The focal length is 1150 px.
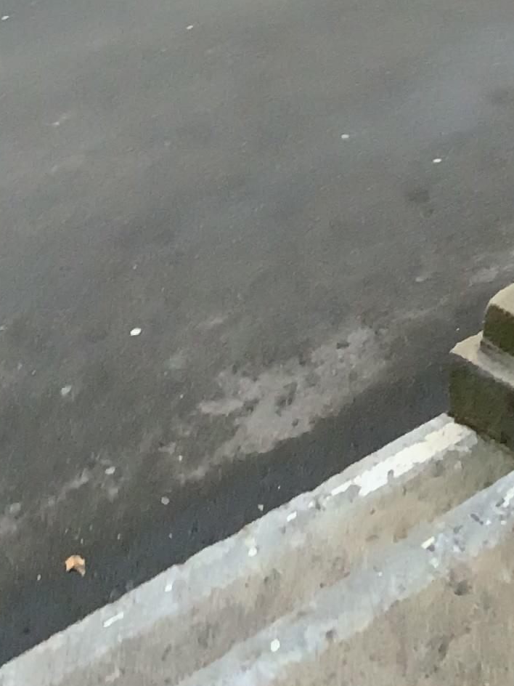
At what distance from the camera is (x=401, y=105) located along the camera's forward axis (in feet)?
12.5

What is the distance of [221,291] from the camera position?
9.50 ft

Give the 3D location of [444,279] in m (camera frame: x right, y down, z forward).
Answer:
(0.47, -0.16, 2.87)

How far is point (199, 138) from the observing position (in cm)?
371

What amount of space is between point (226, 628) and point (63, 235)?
1593 millimetres

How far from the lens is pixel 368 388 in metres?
2.49

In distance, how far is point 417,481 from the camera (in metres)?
2.14

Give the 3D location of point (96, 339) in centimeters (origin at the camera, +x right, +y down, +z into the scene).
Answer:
(-38, -1, 274)

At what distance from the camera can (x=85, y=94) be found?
409cm

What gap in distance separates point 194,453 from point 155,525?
224mm

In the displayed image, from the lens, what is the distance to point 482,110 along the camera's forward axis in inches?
147

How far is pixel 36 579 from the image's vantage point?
6.76ft

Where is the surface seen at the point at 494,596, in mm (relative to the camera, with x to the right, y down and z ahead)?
(351, 375, 1688)

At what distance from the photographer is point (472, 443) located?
221cm
